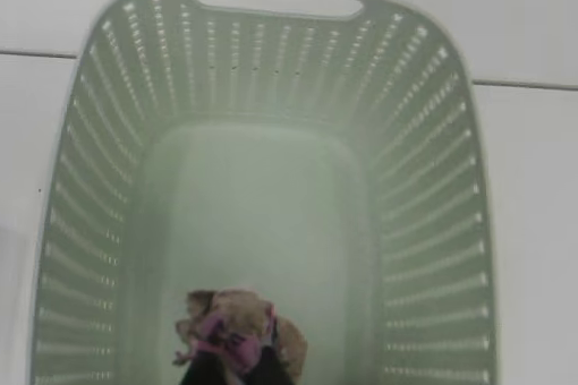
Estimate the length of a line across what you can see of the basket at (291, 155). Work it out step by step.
Physical size ≈ 16.0 cm
Edge pixels: (39, 250), (491, 269)
Apparent size = √((491 - 39)² + (269 - 250)²) = 452 px
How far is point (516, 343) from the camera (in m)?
0.283
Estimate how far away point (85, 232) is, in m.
0.235
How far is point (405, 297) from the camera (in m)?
0.258
